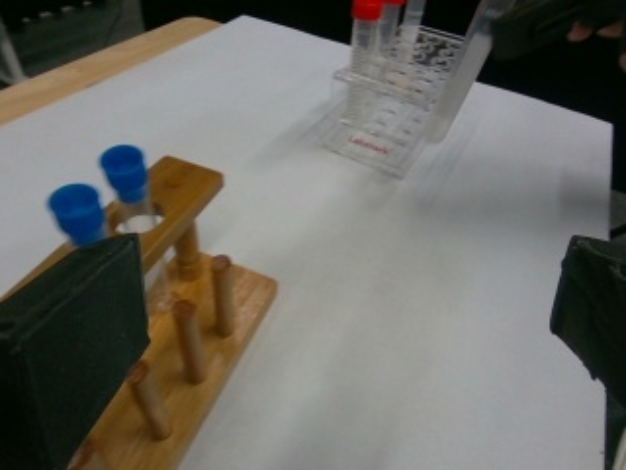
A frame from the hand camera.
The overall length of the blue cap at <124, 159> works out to two centimetres.
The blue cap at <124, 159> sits sixteen centimetres from the camera.
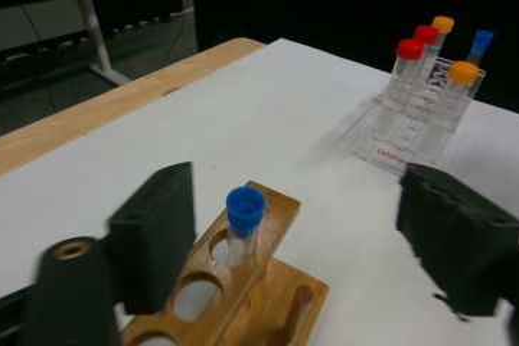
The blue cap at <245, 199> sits thirteen centimetres from the camera.
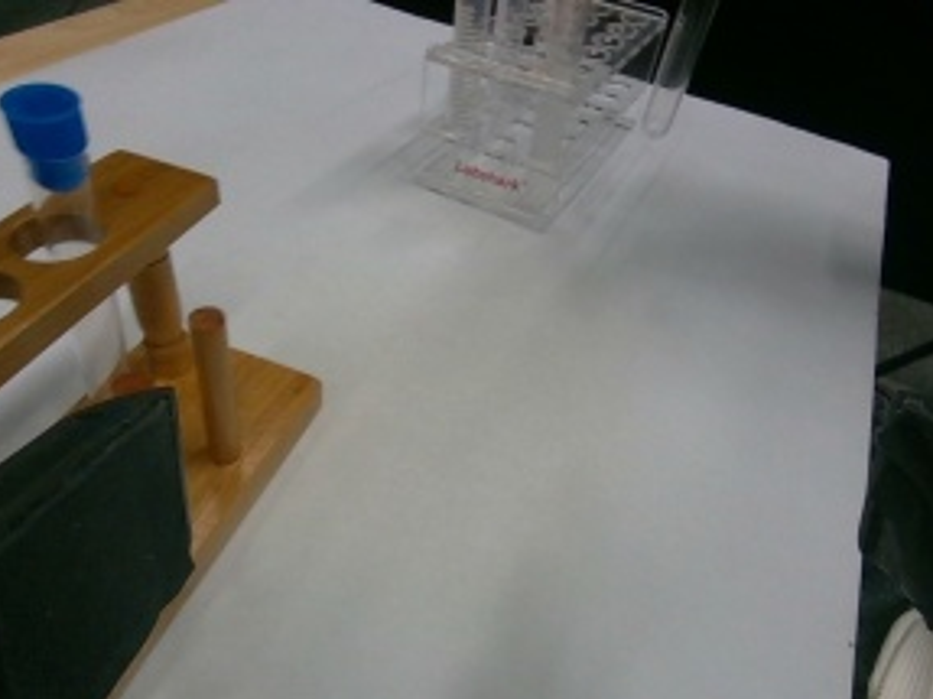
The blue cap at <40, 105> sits sixteen centimetres from the camera.
